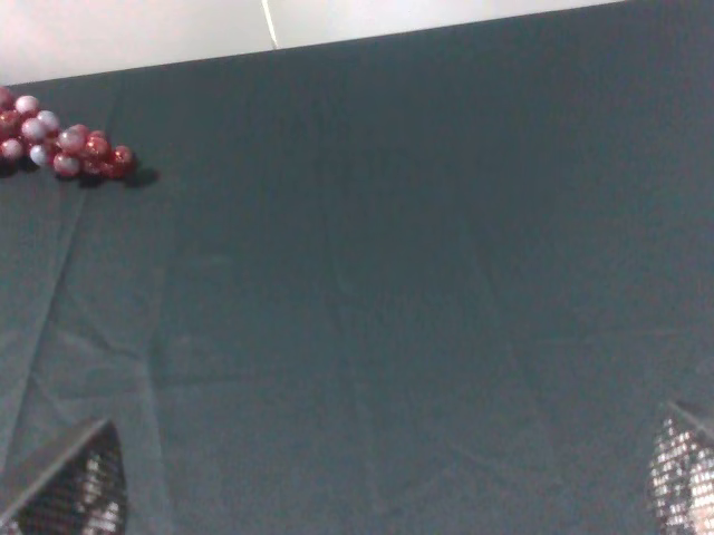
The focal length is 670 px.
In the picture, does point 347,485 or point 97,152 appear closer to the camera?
point 347,485

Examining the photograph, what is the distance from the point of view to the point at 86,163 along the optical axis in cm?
50.7

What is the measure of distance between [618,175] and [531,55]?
15.8cm

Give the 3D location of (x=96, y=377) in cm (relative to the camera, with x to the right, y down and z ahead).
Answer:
(-15.5, 6.3, 40.8)

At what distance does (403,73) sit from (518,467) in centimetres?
35.8

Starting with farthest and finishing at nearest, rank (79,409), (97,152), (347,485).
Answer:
(97,152), (79,409), (347,485)

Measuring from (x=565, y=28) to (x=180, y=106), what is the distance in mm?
338

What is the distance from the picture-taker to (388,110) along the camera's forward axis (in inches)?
21.33

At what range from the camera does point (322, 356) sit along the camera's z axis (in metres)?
0.397

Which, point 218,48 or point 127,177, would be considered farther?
point 218,48

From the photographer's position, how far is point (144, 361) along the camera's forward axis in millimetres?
411

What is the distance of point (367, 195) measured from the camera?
0.482 metres

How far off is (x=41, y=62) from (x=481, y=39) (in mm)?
414

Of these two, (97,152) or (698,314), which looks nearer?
(698,314)

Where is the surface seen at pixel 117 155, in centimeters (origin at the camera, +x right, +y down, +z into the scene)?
(-17.6, -8.7, 50.5)

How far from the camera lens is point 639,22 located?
577 mm

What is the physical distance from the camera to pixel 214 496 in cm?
35.1

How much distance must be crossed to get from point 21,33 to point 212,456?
1.567ft

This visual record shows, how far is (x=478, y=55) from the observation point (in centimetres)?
57.7

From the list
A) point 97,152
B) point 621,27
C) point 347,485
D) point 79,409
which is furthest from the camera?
point 621,27

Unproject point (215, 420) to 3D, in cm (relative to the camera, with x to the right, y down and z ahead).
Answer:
(-7.8, 8.4, 37.9)

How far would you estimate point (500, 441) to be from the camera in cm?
35.0

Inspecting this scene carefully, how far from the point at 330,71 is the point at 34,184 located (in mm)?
260
